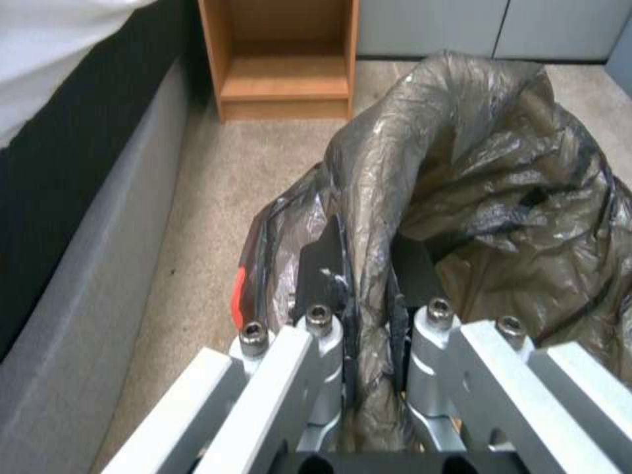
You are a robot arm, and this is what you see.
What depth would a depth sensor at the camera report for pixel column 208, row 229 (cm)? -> Estimated at 73 cm.
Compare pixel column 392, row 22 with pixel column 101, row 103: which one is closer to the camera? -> It's pixel column 101, row 103.
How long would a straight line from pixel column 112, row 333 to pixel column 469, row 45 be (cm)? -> Best guess: 126 cm.
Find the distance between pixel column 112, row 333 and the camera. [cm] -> Depth: 51 cm.
